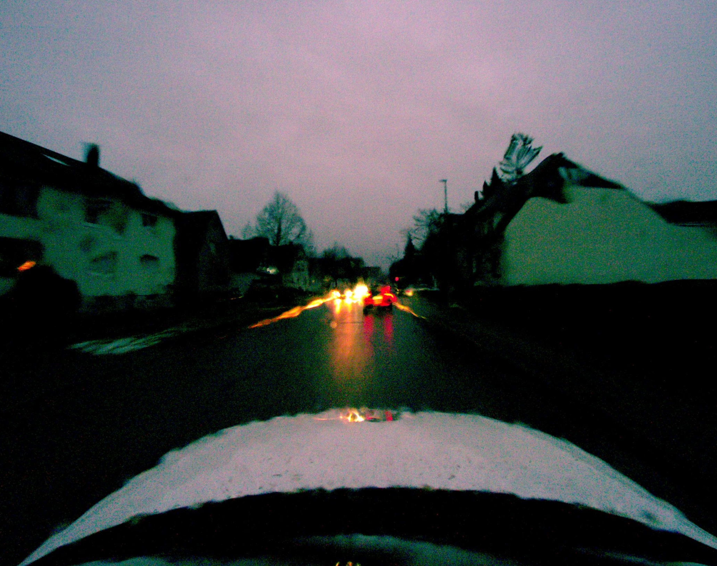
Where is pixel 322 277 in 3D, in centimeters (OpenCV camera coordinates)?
(-690, -91, 6545)

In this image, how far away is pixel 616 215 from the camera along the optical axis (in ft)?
67.4

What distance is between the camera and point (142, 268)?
2287cm

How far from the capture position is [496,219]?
23359 millimetres

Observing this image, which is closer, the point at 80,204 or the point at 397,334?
the point at 397,334

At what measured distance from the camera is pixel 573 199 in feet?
68.7

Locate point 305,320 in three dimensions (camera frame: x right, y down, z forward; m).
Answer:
(-2.41, 1.74, 15.53)

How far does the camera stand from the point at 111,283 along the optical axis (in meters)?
20.4

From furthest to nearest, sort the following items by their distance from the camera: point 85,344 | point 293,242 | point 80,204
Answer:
point 293,242 → point 80,204 → point 85,344

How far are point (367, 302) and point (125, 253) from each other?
50.4ft

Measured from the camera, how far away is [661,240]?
20084mm

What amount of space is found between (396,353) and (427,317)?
7.68 m

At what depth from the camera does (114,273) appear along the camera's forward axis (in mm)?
20762

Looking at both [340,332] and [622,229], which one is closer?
[340,332]

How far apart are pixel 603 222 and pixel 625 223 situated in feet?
4.29

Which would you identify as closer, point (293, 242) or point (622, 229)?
point (622, 229)

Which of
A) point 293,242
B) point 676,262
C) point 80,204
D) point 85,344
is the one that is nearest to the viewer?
point 85,344

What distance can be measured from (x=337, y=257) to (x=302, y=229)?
36.9 meters

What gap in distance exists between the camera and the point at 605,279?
2064 centimetres

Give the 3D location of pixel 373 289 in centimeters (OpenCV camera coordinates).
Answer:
(95, 39, 2016)

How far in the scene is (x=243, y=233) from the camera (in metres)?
31.6

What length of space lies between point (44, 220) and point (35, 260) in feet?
6.47

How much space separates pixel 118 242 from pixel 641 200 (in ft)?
106
